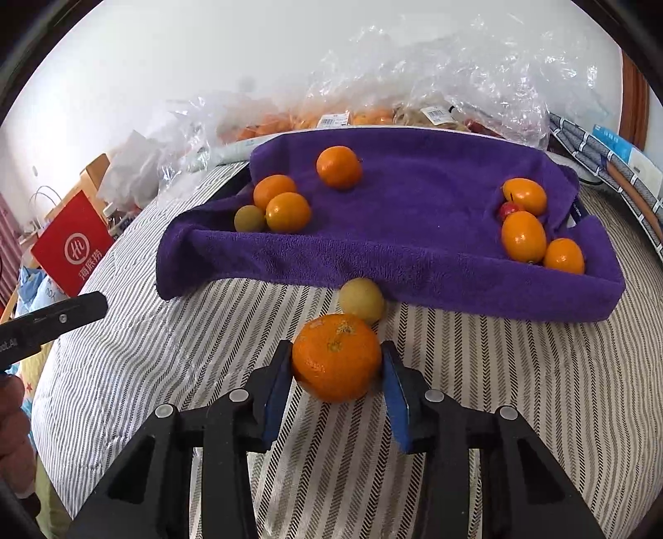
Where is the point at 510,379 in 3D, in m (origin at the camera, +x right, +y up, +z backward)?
(0.089, -0.050, -0.101)

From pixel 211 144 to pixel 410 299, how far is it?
37.1 cm

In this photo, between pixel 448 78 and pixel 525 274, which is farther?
pixel 448 78

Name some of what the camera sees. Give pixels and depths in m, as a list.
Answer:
- dimpled mandarin [337, 363]: 0.097 m
- smooth yellow-green fruit [363, 299]: 0.128 m
- oranges [282, 203]: 0.180 m
- striped quilt [166, 332]: 0.159 m
- purple towel [414, 216]: 0.187 m

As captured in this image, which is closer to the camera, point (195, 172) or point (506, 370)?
point (506, 370)

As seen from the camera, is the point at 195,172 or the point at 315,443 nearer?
the point at 315,443

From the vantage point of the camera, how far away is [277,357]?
101 millimetres

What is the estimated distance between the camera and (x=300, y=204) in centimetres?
18.2

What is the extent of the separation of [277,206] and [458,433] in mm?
177

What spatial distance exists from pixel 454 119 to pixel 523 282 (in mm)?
293

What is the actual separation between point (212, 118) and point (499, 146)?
384 millimetres

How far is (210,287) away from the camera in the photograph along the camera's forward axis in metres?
0.181

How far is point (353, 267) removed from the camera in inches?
5.29

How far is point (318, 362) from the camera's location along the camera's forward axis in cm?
9.8

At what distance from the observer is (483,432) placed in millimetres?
60

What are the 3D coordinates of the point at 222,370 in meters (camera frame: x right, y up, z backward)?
(-0.067, -0.052, -0.133)

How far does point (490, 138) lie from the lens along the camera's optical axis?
21.2cm

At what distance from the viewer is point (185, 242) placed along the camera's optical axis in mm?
166
